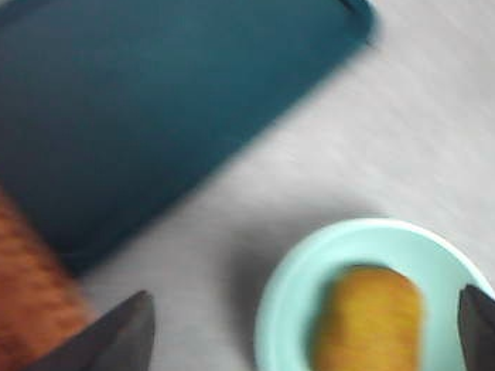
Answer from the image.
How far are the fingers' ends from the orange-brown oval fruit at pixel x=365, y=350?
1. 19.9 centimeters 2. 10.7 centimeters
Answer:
1. 19.9 centimeters
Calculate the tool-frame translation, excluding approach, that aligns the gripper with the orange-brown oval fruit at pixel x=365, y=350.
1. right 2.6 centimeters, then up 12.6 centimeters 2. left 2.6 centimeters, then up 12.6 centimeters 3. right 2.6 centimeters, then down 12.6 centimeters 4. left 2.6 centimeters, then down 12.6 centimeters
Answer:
3. right 2.6 centimeters, then down 12.6 centimeters
